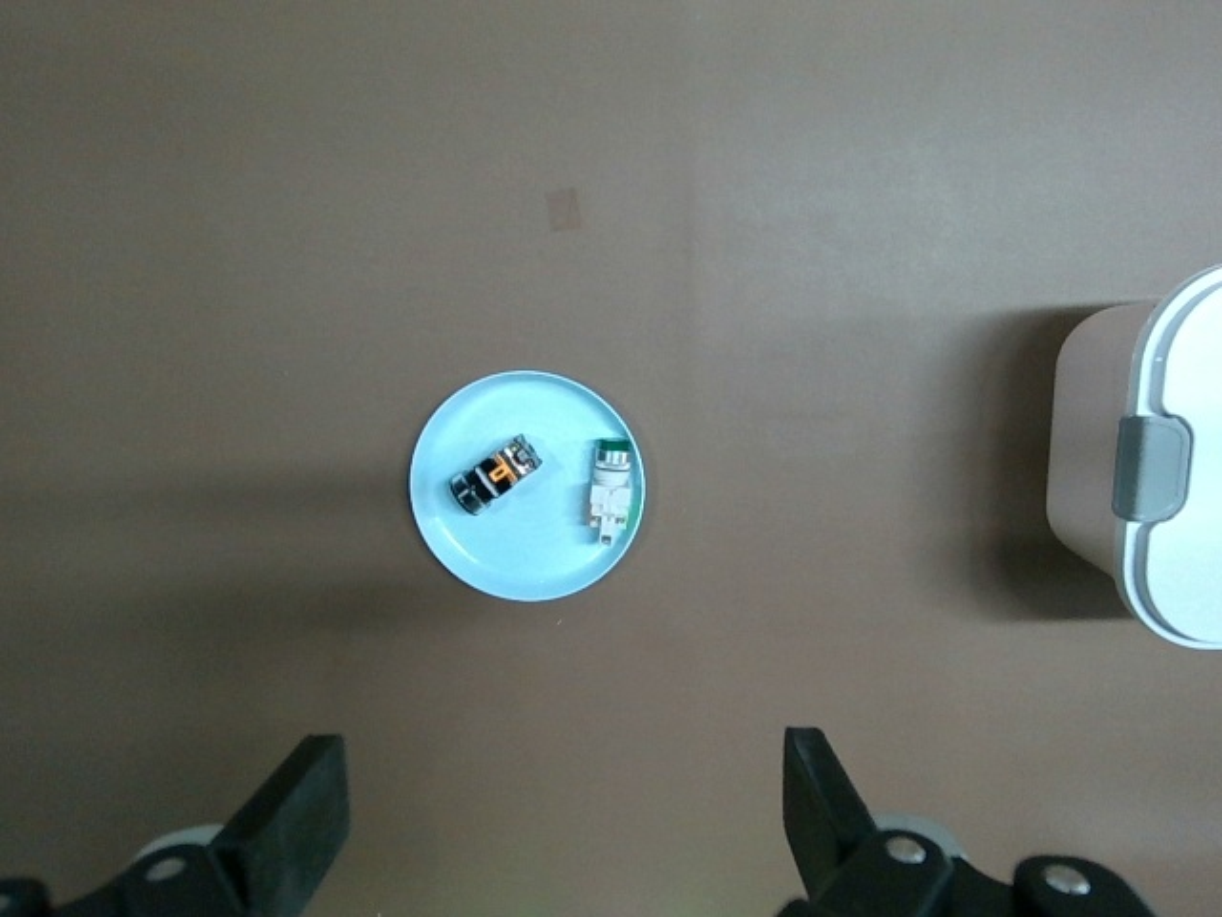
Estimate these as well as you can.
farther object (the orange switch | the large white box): the orange switch
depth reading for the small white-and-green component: 56.7 cm
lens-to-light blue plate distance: 60.9 cm
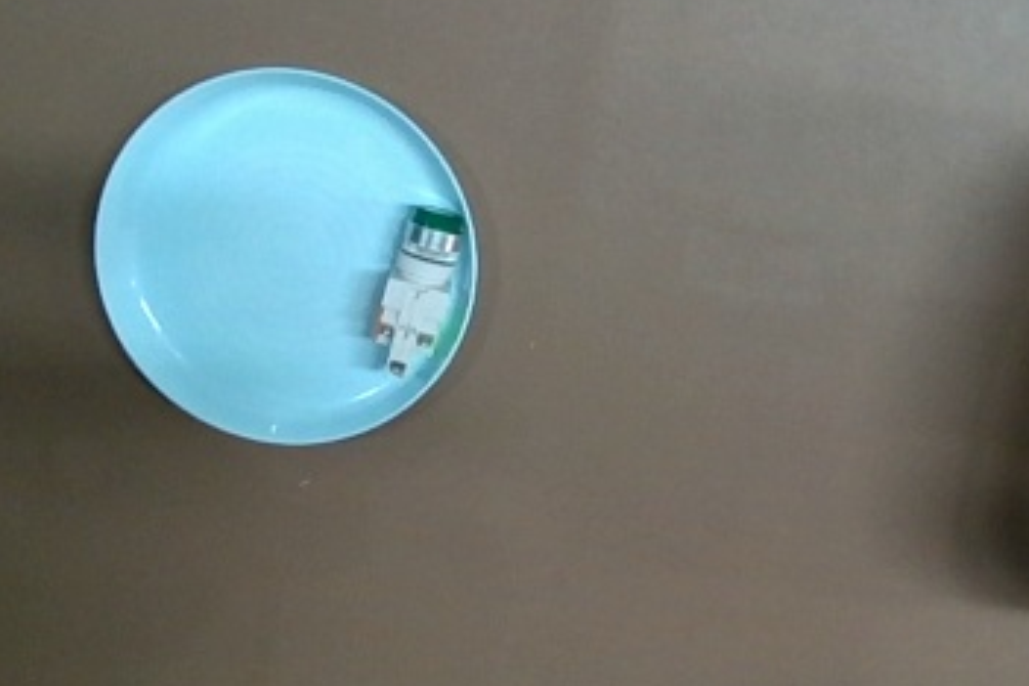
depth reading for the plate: 56.3 cm
